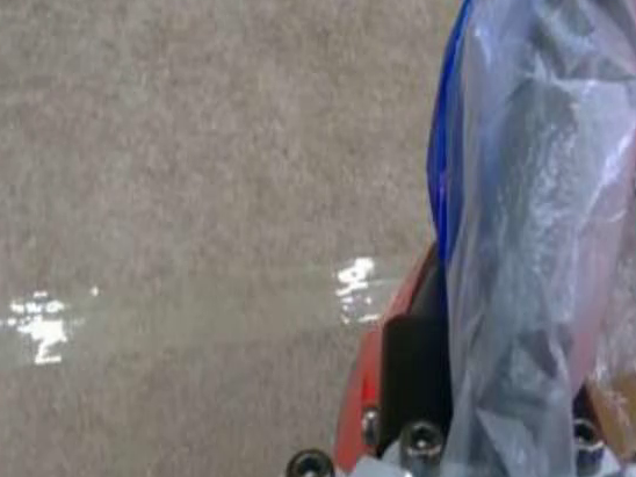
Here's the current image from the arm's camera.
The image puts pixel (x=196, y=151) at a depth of 0.496 meters.
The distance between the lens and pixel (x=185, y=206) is 0.474 meters.
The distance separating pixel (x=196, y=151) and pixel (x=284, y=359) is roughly 0.156 meters.
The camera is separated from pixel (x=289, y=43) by 0.556 meters.
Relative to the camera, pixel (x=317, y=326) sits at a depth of 0.443 meters.
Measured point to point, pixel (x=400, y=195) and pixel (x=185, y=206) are 0.179 meters apart.
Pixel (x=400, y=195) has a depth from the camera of 0.501 meters.
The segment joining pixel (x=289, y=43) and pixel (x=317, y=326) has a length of 0.220 meters.
